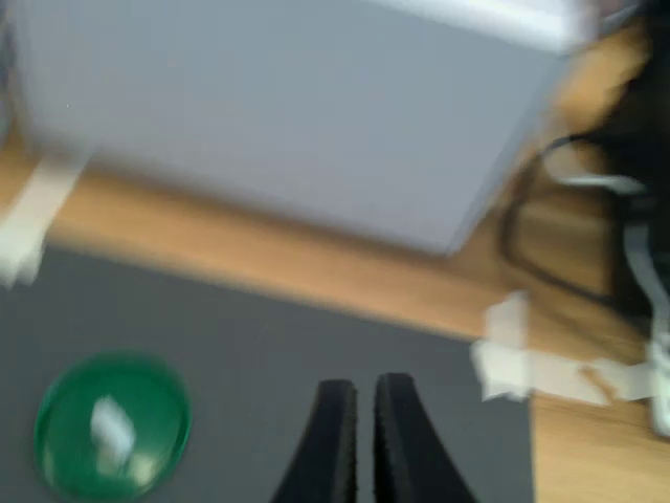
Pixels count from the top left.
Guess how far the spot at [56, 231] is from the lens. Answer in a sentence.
In this image, the depth of the spot at [56, 231] is roughly 439 millimeters.

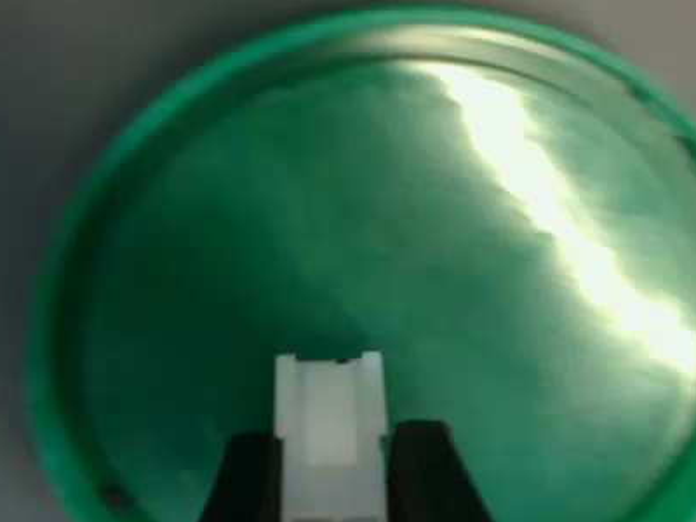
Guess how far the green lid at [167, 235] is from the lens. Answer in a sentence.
In this image, the depth of the green lid at [167, 235] is roughly 123 millimeters.

